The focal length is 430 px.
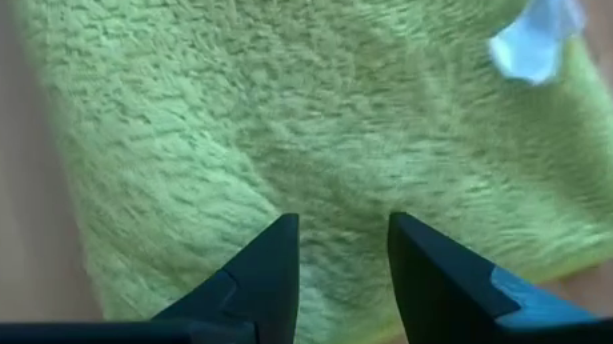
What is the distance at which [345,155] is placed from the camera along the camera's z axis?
12.1cm

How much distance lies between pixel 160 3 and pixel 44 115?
0.152 ft

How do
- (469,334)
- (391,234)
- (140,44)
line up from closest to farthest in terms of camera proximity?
1. (469,334)
2. (391,234)
3. (140,44)

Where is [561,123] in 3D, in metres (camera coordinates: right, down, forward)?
(0.073, -0.014, 0.123)

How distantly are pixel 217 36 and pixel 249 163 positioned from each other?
0.127 feet

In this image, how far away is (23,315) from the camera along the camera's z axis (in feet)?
0.381

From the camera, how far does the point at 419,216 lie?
120 millimetres

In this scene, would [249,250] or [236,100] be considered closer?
[249,250]

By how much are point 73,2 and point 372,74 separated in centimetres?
9.1

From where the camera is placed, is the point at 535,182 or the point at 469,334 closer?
the point at 469,334

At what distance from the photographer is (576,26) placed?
126 millimetres

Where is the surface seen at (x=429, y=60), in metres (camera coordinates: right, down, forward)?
(0.036, -0.032, 0.124)

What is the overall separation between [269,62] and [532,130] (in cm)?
7.8

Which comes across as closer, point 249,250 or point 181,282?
point 249,250

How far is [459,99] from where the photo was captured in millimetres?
123

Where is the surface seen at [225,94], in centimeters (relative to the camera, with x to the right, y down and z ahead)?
(-2.3, -2.2, 12.3)

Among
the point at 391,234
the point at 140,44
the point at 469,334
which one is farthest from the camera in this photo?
the point at 140,44

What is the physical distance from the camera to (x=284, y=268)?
0.076 meters

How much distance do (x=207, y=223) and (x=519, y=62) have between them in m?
0.100

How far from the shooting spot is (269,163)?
4.76 inches

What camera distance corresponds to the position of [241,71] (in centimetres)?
12.4

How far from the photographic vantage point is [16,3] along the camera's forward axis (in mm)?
125
